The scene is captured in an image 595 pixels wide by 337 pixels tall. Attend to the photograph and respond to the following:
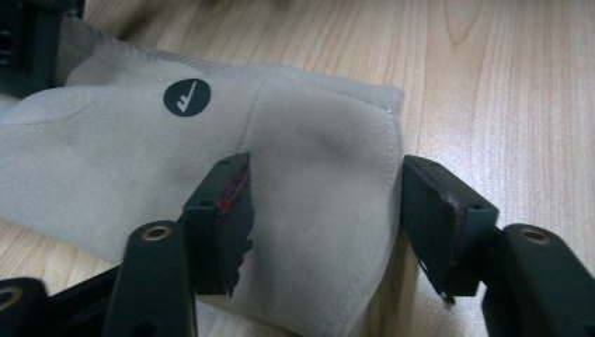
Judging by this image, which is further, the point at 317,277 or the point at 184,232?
the point at 317,277

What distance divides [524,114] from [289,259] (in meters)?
0.11

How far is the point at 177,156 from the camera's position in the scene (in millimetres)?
98

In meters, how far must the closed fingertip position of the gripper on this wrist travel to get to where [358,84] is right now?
0.04

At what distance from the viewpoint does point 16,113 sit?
0.10m

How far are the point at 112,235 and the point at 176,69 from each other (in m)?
0.07

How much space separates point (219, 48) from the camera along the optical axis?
0.15m

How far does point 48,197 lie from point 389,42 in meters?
0.14

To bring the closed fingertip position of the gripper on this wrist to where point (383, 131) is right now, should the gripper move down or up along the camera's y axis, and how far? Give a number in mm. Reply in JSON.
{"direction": "up", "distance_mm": 20}

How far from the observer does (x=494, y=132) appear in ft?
0.39

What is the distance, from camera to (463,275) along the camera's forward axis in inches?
2.72

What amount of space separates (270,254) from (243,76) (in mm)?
66

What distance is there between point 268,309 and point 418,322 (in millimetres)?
47

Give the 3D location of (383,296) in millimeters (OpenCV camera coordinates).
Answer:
(28, 41, 98)

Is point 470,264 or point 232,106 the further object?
point 232,106

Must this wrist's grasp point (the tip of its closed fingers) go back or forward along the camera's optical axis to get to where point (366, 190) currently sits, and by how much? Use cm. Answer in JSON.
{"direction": "back", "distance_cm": 1.9}

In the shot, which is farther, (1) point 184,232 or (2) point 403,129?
(2) point 403,129

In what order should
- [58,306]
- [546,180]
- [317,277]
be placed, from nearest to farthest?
1. [58,306]
2. [317,277]
3. [546,180]

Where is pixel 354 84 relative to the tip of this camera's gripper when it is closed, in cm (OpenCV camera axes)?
(1.3, -4.1, 0.8)

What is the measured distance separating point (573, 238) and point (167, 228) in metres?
0.12

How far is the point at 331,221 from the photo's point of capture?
91mm

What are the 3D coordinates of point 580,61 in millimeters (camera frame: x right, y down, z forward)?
(118, -45, 126)

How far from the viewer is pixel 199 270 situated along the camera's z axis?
0.07m

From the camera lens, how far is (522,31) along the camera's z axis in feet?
0.44

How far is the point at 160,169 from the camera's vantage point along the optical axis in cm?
9.8

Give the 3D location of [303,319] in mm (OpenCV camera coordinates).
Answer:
(2, 42, 84)

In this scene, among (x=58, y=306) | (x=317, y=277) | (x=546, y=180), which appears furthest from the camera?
(x=546, y=180)
